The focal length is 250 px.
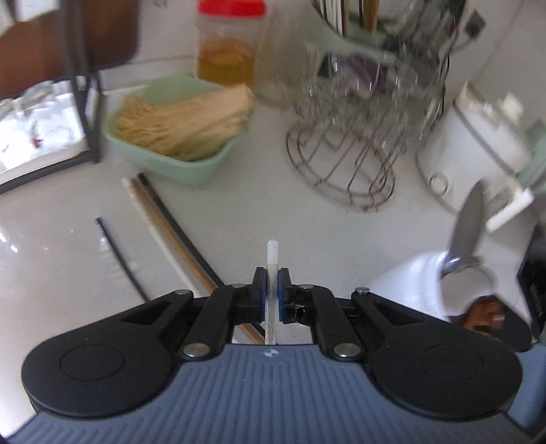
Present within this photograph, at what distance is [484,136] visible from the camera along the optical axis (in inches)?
10.04

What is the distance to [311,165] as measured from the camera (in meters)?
0.327

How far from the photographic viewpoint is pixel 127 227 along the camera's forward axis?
222mm

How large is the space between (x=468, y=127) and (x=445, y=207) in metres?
0.146

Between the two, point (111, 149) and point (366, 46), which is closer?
point (111, 149)

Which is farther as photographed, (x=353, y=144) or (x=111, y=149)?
(x=353, y=144)

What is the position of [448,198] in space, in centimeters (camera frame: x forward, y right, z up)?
(35.0, 29.2, 2.6)

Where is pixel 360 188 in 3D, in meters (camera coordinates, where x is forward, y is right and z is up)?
(0.327, 0.118, 0.035)

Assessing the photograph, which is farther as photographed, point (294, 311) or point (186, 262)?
point (186, 262)

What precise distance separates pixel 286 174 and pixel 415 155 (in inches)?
11.33

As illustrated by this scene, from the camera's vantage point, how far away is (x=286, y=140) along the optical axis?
34.1 cm

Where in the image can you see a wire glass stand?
(347, 153)

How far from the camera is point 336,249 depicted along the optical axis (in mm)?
268

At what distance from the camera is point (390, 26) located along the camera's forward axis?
35.0cm

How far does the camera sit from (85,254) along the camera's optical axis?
195 mm

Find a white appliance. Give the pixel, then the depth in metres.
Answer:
(478, 150), 0.272 metres

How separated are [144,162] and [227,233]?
108 millimetres

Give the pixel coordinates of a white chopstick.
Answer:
(273, 252)

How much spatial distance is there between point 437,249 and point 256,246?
260 millimetres

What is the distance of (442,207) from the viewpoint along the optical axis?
1.187 feet

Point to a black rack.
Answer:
(85,102)
